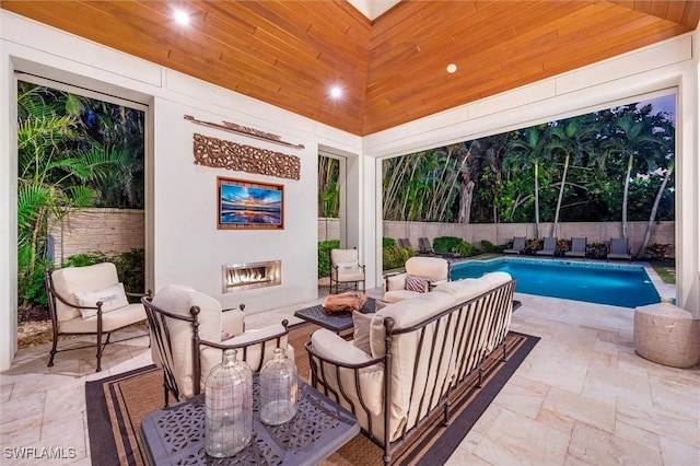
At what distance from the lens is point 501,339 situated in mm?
2896

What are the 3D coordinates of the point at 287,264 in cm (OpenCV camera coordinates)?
(-114, 57, 514)

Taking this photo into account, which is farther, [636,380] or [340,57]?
[340,57]

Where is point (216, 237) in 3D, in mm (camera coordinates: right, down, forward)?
(-2022, 74, 4270)

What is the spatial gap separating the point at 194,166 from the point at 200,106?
0.89 m

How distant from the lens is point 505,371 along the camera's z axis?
8.99 feet

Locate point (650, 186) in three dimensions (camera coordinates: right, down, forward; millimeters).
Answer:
(11549, -1788, 10883)

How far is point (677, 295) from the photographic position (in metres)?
3.35

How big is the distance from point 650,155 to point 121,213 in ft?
53.2

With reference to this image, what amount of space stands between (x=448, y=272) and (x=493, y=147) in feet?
41.0

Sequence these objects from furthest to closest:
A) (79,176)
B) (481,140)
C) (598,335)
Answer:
(481,140)
(79,176)
(598,335)

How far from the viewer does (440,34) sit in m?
3.87

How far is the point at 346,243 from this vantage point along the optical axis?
6.82 meters

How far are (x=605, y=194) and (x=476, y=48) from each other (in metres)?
11.7

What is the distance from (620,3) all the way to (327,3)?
3.25 m

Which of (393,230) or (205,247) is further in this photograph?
(393,230)

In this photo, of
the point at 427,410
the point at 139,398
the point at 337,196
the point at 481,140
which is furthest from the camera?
the point at 481,140

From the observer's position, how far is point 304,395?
150 centimetres

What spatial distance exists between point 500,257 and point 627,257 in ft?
13.5

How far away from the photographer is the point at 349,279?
579 cm

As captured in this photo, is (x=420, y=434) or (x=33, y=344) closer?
(x=420, y=434)

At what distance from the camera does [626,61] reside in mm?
3436

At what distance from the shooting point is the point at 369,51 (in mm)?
4574
